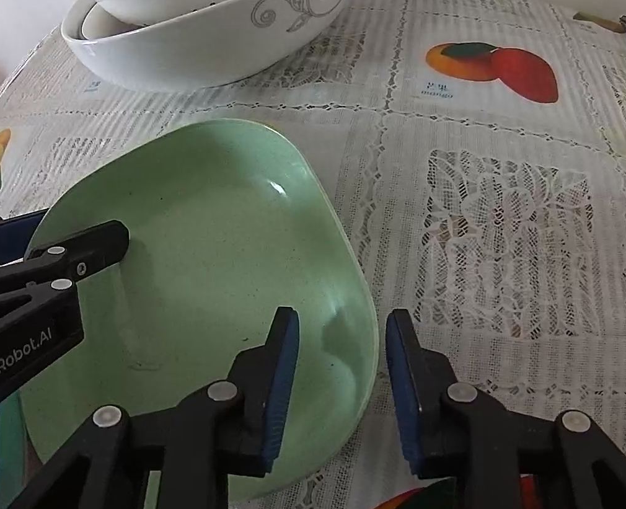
I need to know: is the point at column 400, row 358 over 70 mm from the camera? Answer in JSON. Answer: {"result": true}
Estimate the distance that separates the point at column 148, row 101 and the point at column 114, row 134. Use mm. Roughly is fine. Answer in JSON. Answer: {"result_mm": 31}
How far does the point at column 484, row 200 sit from the point at column 400, row 358 (mm)? Roughly is fine. Answer in JSON. Answer: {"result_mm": 90}
Quick one: the point at column 484, row 200 nearer the lens than the point at column 148, row 101? Answer in JSON. Answer: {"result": true}
In terms of depth, which comes first from the camera: the point at column 497, row 227 or the point at column 546, row 101? Answer in JSON. Answer: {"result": "point at column 497, row 227"}
